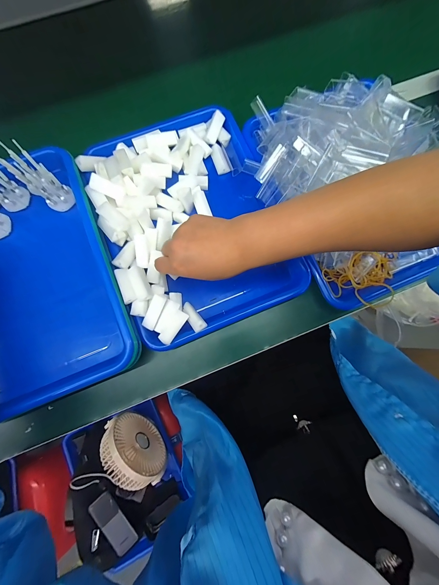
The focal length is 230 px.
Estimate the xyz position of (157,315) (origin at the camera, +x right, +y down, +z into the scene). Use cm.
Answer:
(-8.1, 3.1, 30.1)

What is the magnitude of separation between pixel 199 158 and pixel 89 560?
879mm

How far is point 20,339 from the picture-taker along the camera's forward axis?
35.7 cm

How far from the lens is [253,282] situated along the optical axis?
34.4cm

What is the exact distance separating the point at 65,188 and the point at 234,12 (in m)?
1.52

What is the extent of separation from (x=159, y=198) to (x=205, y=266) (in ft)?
0.55

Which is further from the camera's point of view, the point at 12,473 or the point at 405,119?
the point at 12,473

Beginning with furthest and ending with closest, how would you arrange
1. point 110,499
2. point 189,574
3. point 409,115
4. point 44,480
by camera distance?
point 44,480
point 110,499
point 409,115
point 189,574

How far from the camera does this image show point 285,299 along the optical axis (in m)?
0.34

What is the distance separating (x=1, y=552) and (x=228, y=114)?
1.857ft

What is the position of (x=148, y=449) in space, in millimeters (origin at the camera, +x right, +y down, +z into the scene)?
(-159, 351, 515)

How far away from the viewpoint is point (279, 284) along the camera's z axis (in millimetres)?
339

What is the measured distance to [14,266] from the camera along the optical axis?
13.84 inches

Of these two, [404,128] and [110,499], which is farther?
[110,499]

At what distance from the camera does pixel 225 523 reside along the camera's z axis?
182mm

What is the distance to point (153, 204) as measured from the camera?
0.34 m

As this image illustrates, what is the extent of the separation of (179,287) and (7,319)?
0.26m

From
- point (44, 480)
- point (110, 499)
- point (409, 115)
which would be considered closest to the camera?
point (409, 115)

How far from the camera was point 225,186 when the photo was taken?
1.280 ft

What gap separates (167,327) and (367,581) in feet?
0.84

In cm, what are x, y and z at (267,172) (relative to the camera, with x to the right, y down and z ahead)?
(6.8, -17.0, 32.5)

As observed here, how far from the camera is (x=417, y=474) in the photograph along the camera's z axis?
16.0cm

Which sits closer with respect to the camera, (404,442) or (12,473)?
(404,442)
